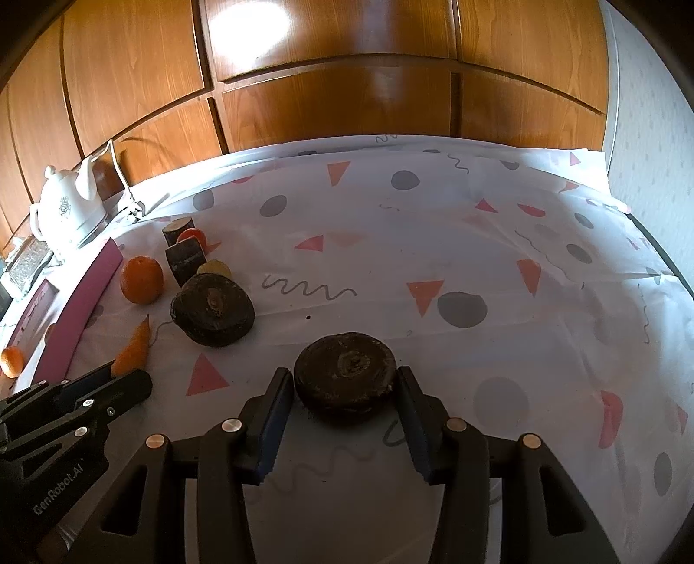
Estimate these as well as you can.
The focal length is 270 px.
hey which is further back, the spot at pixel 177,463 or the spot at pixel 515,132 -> Of the spot at pixel 177,463 and the spot at pixel 515,132, the one sitting further away is the spot at pixel 515,132.
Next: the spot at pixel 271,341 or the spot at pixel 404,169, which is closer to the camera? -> Looking at the spot at pixel 271,341 and the spot at pixel 404,169, what sits nearer the lens is the spot at pixel 271,341.
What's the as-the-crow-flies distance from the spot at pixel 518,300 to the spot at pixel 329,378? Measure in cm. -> Straight-line distance, the spot at pixel 518,300 to the spot at pixel 329,378: 13.0cm.
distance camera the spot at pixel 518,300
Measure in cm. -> The z-distance from the camera to the spot at pixel 518,300 is 14.5cm.
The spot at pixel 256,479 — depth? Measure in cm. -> The distance from the camera to the spot at pixel 256,479 is 6.0cm.
